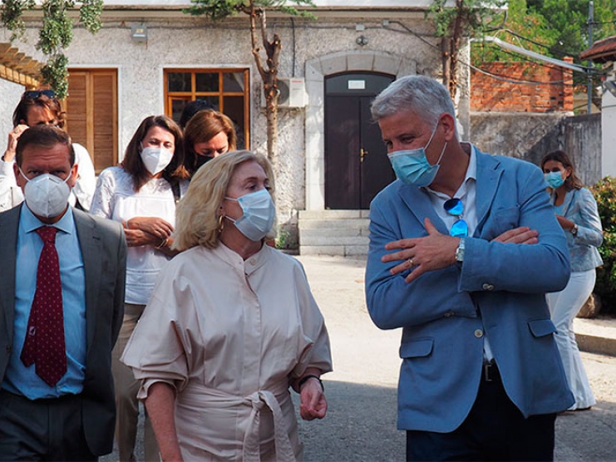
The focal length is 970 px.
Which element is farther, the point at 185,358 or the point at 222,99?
the point at 222,99

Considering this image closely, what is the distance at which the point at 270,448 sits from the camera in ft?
11.0

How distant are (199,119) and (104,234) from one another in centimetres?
140

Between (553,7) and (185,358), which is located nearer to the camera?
(185,358)

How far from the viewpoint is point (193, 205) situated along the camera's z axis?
3540 mm

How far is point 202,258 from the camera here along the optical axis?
136 inches

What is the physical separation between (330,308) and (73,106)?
891 centimetres

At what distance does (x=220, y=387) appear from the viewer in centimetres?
333

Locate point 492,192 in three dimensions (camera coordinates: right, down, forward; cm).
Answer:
(64, -13, 337)

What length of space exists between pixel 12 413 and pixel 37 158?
1064 millimetres

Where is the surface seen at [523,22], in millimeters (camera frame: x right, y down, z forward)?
(8745, -8492, 39283)

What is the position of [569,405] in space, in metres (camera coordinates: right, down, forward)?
(0.90, 0.61, 3.35)

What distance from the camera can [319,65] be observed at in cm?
1923

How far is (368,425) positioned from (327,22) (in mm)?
13541

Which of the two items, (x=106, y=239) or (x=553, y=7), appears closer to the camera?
(x=106, y=239)

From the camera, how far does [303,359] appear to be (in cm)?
348

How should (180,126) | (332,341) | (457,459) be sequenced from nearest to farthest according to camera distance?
(457,459)
(180,126)
(332,341)

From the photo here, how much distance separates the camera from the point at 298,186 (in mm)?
19554

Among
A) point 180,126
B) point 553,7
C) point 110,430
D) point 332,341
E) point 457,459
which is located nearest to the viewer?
point 457,459

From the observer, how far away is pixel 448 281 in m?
3.28

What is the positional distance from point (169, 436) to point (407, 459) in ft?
2.80

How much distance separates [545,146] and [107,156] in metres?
9.37

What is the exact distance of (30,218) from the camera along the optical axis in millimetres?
3957
